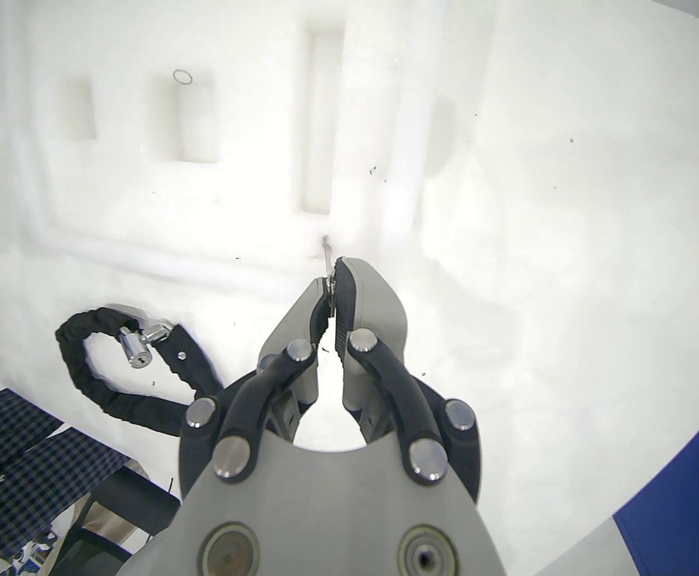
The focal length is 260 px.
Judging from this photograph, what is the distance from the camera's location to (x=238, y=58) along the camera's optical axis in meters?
0.136

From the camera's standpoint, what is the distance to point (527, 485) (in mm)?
230

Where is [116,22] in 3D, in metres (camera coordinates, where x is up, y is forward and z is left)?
(0.155, 0.140, 0.138)

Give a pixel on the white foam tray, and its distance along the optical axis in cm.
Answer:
[382,136], 13.1 cm

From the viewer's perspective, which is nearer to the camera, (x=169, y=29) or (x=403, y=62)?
(x=403, y=62)

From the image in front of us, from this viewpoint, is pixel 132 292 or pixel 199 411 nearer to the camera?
pixel 199 411

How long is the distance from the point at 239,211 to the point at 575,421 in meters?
0.305

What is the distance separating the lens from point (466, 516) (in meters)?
0.050

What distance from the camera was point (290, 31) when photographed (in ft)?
0.412

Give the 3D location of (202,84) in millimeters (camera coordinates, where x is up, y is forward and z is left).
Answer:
(112, 147, 81)

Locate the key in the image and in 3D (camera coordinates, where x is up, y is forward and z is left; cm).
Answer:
[327,257], at (1.1, 16.2, 0.9)

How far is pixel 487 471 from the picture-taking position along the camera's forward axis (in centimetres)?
23.4

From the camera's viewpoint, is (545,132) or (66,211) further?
(66,211)

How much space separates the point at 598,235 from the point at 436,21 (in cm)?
15.2

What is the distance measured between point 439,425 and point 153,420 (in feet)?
1.202

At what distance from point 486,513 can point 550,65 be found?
15.36 inches

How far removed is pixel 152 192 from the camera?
0.177 meters

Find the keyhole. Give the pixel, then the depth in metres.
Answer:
(142,358), 0.237 metres

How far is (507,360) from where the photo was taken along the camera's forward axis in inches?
7.60

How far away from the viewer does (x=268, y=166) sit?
0.154 meters
